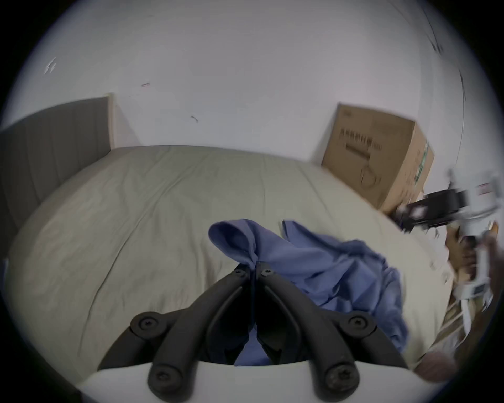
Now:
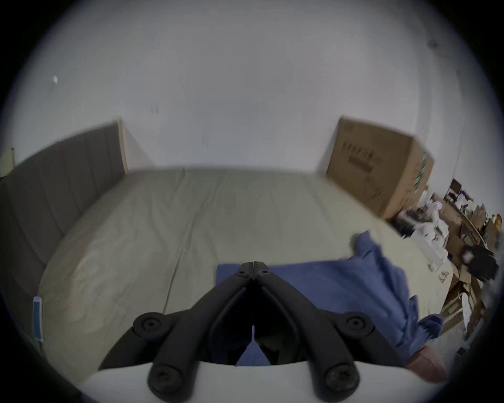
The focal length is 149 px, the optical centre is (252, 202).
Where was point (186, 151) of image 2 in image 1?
[174, 130]
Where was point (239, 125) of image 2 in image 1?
[231, 105]
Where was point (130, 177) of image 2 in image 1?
[115, 152]
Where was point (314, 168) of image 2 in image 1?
[308, 156]
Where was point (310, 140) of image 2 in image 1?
[305, 127]
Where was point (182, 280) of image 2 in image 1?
[133, 249]
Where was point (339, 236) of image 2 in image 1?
[336, 218]
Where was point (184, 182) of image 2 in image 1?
[166, 157]
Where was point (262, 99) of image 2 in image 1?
[256, 81]
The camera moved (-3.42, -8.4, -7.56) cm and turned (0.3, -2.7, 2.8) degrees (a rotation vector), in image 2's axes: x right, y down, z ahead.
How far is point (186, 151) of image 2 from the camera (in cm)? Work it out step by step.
In image 1: (174, 130)
Lens distortion: too large to triangulate
Depth by eye ≈ 84.6 cm
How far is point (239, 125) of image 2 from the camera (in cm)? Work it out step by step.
In image 1: (231, 105)
Lens distortion: too large to triangulate
Depth by eye ≈ 82.5 cm
